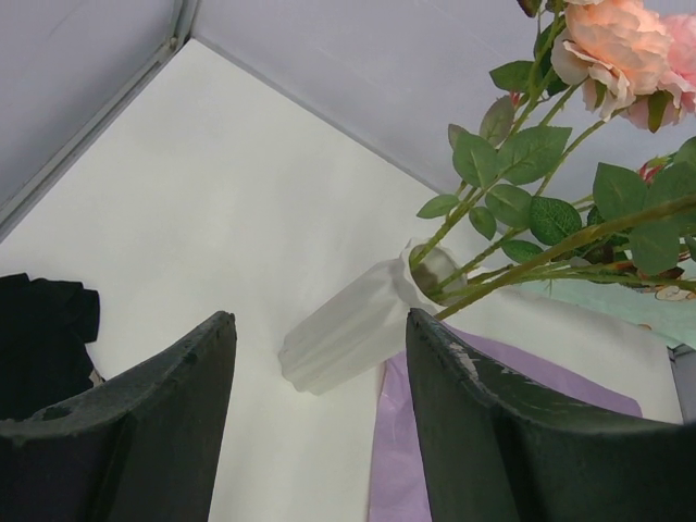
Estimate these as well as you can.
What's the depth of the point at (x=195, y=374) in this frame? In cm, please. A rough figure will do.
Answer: About 10 centimeters from the camera.
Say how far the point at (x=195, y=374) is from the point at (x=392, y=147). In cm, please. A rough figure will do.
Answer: roughly 77 centimeters
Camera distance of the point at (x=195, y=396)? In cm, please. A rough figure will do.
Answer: About 10 centimeters.
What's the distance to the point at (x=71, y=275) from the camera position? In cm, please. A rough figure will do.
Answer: Around 46 centimeters.
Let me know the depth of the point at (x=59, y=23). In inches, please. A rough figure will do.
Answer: I'd estimate 17 inches.
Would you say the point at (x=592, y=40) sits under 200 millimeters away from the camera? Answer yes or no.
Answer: no
